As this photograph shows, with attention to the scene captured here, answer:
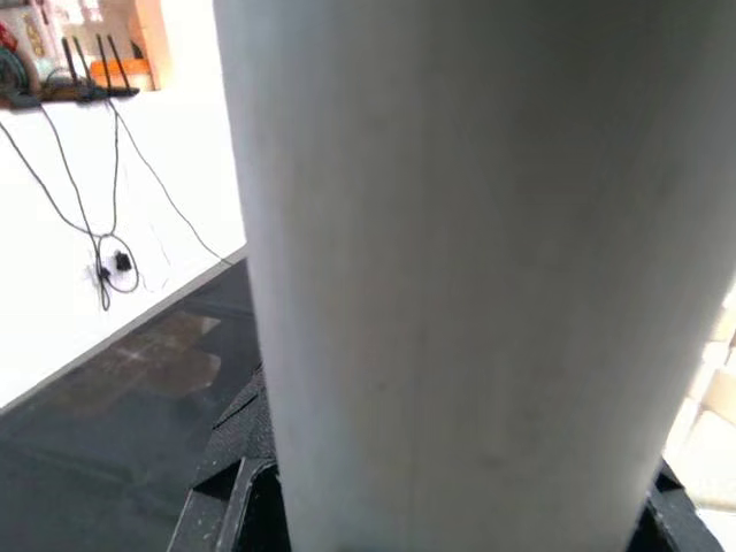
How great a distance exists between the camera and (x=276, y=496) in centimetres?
6.5

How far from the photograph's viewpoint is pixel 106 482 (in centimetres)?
26.9

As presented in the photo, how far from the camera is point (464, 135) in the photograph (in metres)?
0.037

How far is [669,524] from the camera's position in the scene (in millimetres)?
61

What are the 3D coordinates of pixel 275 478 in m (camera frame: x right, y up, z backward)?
(-0.013, -0.029, -0.065)

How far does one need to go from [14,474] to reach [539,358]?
0.345 meters

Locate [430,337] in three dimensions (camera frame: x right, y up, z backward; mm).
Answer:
(6, -6, -45)

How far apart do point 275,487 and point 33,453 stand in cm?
31.3

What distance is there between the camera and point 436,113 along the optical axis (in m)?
0.037

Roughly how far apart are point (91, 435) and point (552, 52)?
35.7 cm

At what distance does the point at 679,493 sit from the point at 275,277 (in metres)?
0.063

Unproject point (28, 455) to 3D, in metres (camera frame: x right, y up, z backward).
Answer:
(-0.214, -0.115, -0.290)

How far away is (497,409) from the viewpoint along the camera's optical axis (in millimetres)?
47

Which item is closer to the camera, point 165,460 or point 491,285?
point 491,285

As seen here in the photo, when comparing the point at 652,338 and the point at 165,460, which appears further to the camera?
the point at 165,460

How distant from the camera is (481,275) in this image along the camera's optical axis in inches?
1.64

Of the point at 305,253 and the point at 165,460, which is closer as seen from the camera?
the point at 305,253

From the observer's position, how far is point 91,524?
24.2cm

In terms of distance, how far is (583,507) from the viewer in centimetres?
5.5

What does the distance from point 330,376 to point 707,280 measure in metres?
0.039
